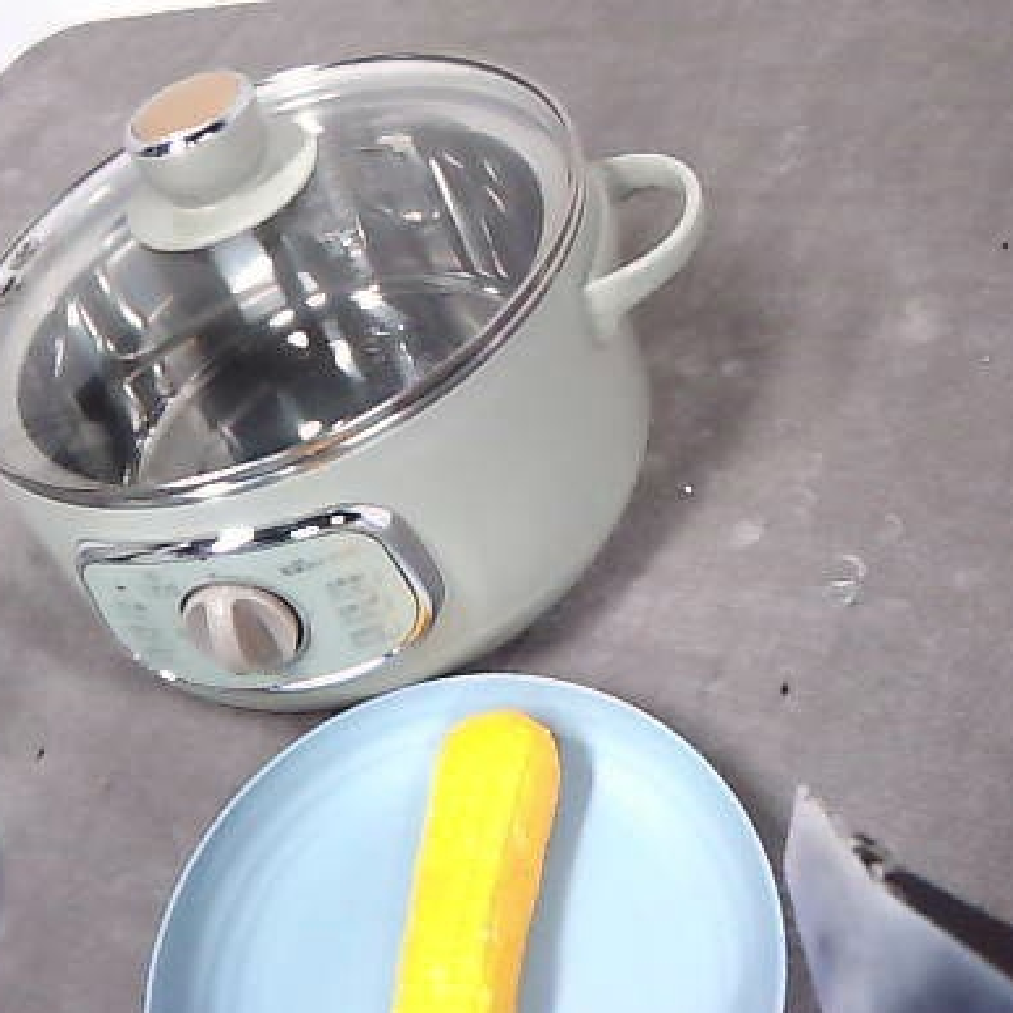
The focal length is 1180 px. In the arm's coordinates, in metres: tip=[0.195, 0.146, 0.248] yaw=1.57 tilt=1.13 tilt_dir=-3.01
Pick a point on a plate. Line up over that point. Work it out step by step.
Plate: pixel (645, 967)
Where the gripper would land: below the picture
Gap right in the picture: about 0.013 m
Gap up in the picture: about 0.094 m
Picture right, in the arm's axes = (cos(yaw), sin(yaw)) = (cos(1.57), sin(1.57)) = (0.001, 1.000)
Picture up, in the arm's axes = (-sin(yaw), cos(yaw)) = (-1.000, 0.001)
Move = gap right * picture right + gap up * picture up = 0.013 * (0.001, 1.000) + 0.094 * (-1.000, 0.001) = (-0.094, 0.013) m
New position = tip + move = (0.195, 0.146) + (-0.094, 0.013) = (0.101, 0.159) m
Length of the move = sqrt((-0.094)^2 + 0.013^2) = 0.095 m
Lined up to begin with (within 0.02 m)? 0.095 >= 0.02, so no
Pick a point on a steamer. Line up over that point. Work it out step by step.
Steamer: pixel (514, 472)
Where the gripper would land: below the picture
Gap right in the picture: about 0.000 m
Gap up in the picture: about 0.223 m
Picture right, in the arm's axes = (cos(yaw), sin(yaw)) = (cos(1.57), sin(1.57)) = (0.001, 1.000)
Picture up, in the arm's axes = (-sin(yaw), cos(yaw)) = (-1.000, 0.001)
Move = gap right * picture right + gap up * picture up = 0.000 * (0.001, 1.000) + 0.223 * (-1.000, 0.001) = (-0.223, 0.000) m
New position = tip + move = (0.195, 0.146) + (-0.223, 0.000) = (-0.028, 0.146) m
Length of the move = sqrt((-0.223)^2 + 0.000^2) = 0.223 m
Lined up to begin with (within 0.02 m)? 0.223 >= 0.02, so no
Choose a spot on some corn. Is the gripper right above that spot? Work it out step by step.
Corn: pixel (480, 901)
Where the gripper would land: below the picture
Gap right in the picture: about -0.031 m
Gap up in the picture: about 0.106 m
Picture right, in the arm's axes = (cos(yaw), sin(yaw)) = (cos(1.57), sin(1.57)) = (0.001, 1.000)
Picture up, in the arm's axes = (-sin(yaw), cos(yaw)) = (-1.000, 0.001)
Move = gap right * picture right + gap up * picture up = -0.031 * (0.001, 1.000) + 0.106 * (-1.000, 0.001) = (-0.106, -0.031) m
New position = tip + move = (0.195, 0.146) + (-0.106, -0.031) = (0.089, 0.115) m
Length of the move = sqrt((-0.106)^2 + (-0.031)^2) = 0.110 m
Lined up (within 0.02 m)? 0.110 >= 0.02, so no
